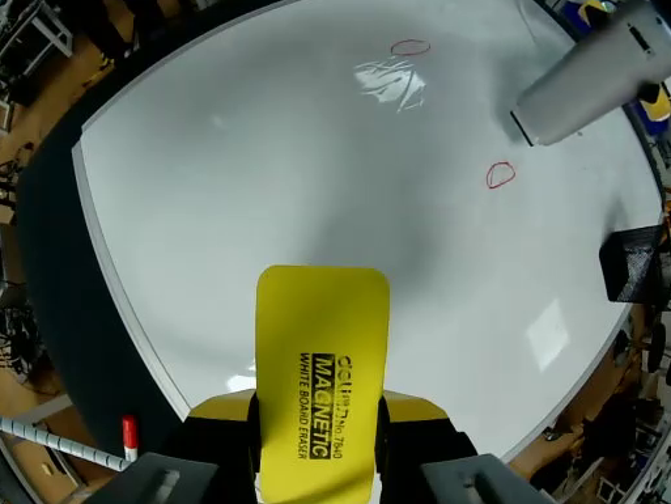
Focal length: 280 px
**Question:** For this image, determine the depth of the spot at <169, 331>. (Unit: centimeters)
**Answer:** 18.9 centimeters

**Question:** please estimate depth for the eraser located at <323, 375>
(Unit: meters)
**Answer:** 0.084 meters

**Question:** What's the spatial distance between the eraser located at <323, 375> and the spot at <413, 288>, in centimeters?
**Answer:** 13.5 centimeters

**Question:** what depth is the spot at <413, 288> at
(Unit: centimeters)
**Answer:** 20.3 centimeters

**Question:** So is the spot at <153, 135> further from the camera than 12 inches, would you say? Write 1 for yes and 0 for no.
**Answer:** 0

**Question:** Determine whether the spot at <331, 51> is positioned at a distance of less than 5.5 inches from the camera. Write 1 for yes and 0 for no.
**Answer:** 0

